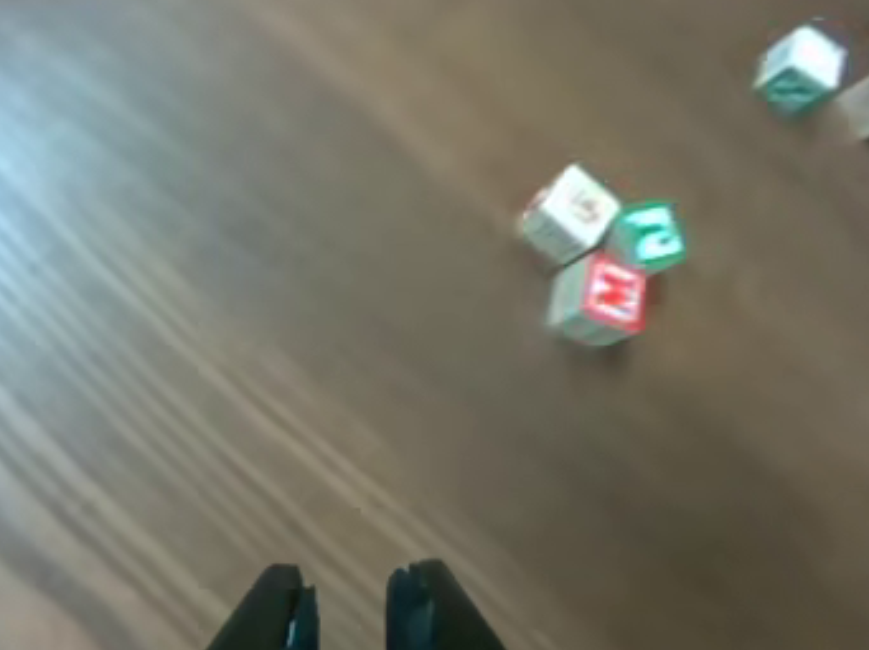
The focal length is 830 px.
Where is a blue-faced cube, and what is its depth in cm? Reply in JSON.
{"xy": [804, 62], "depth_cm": 44.5}
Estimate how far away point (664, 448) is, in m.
0.388
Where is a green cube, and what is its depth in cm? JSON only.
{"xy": [646, 229], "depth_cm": 38.0}
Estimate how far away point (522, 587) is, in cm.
34.9
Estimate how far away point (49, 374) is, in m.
0.319
